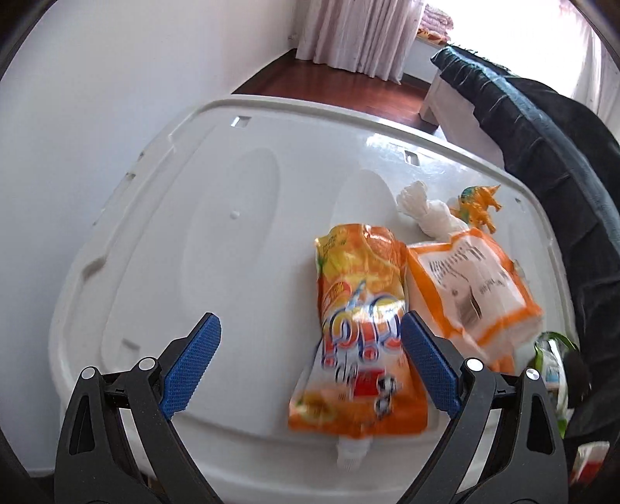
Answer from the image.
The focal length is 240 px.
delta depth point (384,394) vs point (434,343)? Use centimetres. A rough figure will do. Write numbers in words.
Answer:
three centimetres
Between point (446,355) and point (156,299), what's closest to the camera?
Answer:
point (446,355)
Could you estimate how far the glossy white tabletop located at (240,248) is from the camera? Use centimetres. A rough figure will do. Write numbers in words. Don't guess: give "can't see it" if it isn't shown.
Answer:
eighteen centimetres
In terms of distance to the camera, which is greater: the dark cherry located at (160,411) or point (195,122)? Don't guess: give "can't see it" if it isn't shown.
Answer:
can't see it
